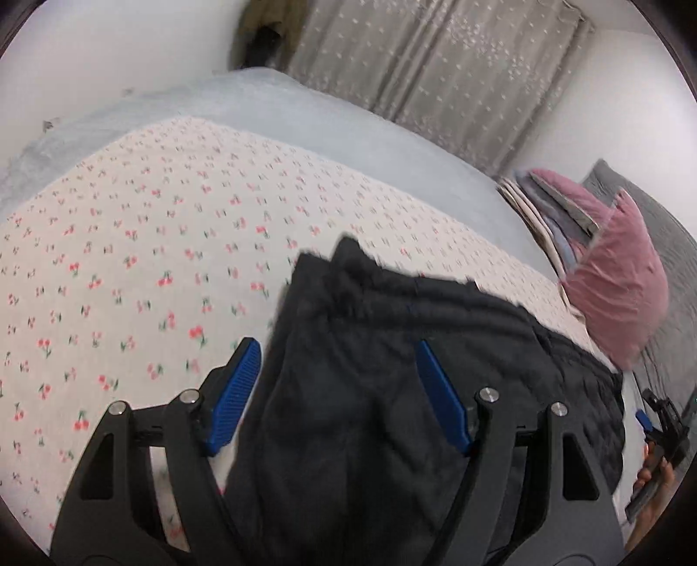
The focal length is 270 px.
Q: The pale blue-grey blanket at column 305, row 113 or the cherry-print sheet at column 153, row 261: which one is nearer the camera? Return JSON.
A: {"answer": "cherry-print sheet"}
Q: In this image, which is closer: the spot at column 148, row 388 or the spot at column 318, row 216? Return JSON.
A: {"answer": "spot at column 148, row 388"}
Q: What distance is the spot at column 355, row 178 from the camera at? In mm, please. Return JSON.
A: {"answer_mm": 500}
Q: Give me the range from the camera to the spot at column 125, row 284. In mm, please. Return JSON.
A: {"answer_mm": 192}
